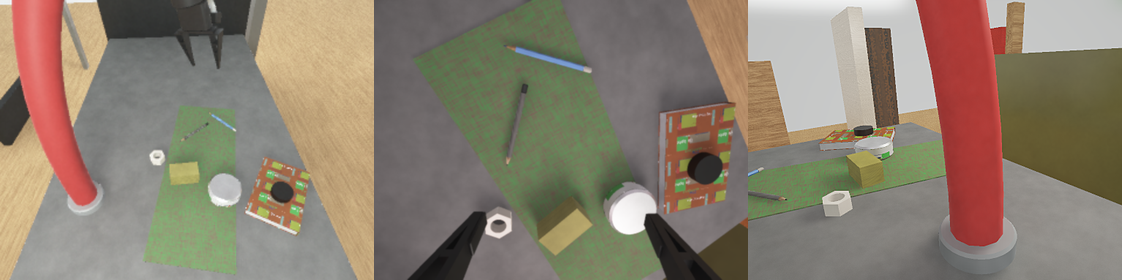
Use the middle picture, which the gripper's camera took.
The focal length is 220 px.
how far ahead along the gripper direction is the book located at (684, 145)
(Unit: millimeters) roughly 258 millimeters
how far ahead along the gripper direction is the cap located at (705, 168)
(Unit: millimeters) roughly 242 millimeters
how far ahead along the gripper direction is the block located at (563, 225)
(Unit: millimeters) roughly 180 millimeters
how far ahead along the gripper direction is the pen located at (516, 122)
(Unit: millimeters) roughly 222 millimeters
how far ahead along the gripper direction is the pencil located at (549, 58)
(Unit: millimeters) roughly 246 millimeters
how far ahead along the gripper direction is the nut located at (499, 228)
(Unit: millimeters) roughly 189 millimeters
